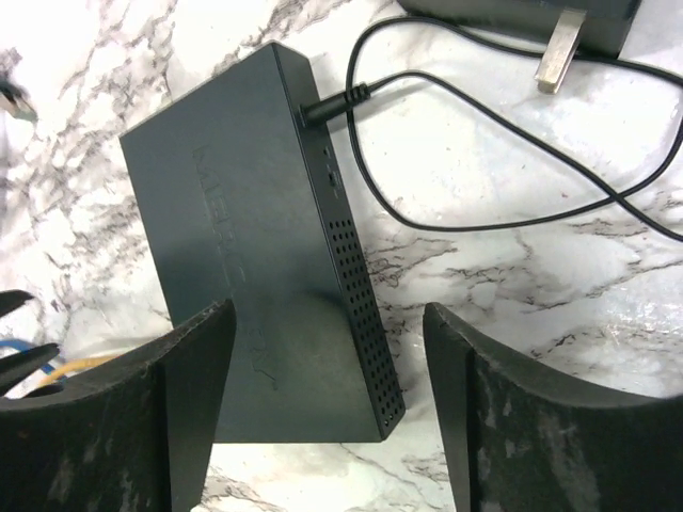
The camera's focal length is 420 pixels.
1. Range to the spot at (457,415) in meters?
0.107
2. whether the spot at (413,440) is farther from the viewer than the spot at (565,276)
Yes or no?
yes
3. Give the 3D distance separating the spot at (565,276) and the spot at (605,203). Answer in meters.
0.029
